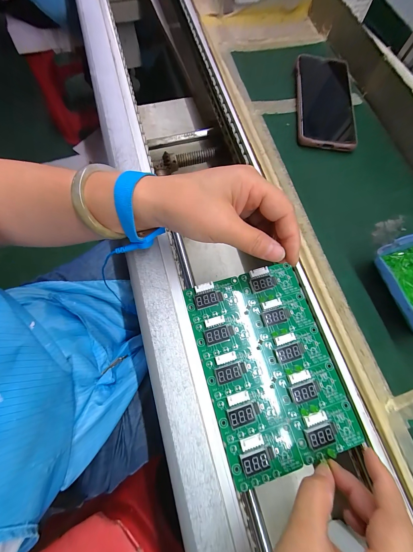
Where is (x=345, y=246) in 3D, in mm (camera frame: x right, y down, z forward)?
(166, -36, 270)

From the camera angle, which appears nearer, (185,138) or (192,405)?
(192,405)

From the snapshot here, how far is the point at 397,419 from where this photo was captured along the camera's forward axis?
200 millimetres

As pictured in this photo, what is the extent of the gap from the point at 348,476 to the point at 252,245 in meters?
0.200

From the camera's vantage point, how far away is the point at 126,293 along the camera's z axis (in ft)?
1.389

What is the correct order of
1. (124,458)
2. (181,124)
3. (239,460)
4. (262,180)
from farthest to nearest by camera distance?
(181,124) → (124,458) → (239,460) → (262,180)

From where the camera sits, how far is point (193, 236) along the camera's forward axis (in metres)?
0.189

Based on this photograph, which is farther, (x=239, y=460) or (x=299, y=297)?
(x=299, y=297)

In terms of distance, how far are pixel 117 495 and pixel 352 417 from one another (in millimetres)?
533

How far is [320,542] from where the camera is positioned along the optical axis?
0.144 meters

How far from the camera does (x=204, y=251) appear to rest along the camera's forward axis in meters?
0.374

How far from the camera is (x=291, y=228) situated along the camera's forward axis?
175 millimetres

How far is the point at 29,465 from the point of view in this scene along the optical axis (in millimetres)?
188

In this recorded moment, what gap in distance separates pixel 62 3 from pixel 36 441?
1.600m

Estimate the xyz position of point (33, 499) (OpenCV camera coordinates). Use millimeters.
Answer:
(-145, 187, 189)

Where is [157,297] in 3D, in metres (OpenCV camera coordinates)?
(-0.049, 0.022, 0.226)

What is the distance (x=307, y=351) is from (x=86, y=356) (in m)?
0.281

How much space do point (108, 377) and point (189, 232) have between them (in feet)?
0.864

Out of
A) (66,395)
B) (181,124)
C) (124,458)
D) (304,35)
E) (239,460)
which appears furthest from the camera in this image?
(181,124)

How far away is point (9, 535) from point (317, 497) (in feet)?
0.735

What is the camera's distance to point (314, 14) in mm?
378

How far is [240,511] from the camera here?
18.9 centimetres

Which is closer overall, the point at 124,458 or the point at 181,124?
the point at 124,458
